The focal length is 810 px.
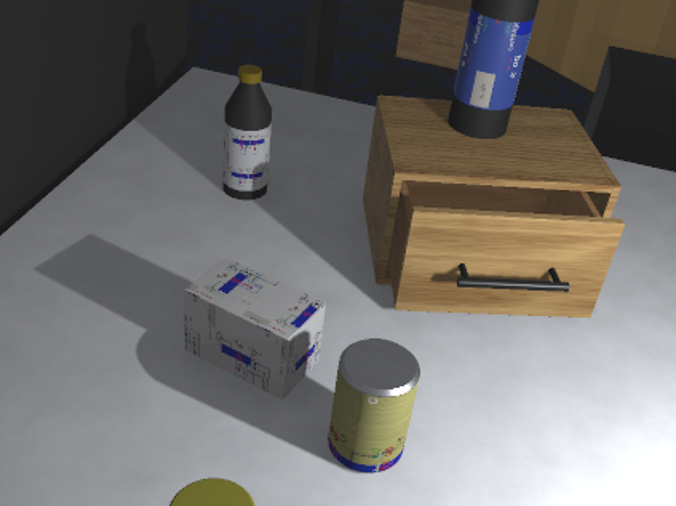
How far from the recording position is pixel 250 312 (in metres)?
0.806

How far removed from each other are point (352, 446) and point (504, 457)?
0.162m

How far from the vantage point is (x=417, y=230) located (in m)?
0.880

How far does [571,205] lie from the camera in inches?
40.17

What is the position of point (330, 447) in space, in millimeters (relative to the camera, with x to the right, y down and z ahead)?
(-7, 186, 775)

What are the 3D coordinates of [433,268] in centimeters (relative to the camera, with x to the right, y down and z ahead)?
(10.9, 1.8, 91.2)

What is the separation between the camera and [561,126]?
3.448 ft

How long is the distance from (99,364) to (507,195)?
22.71 inches

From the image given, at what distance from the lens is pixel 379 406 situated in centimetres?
70.6

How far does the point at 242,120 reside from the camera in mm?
1053

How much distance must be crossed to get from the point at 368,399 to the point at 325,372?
0.549 feet

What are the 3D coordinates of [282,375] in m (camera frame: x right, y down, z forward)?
(-0.056, 0.123, 0.809)

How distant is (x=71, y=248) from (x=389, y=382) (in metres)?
0.484

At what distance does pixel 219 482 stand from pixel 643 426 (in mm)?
477

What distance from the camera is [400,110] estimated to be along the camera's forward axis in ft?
3.403

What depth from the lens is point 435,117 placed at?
1.033 m

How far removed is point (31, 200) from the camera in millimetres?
1083
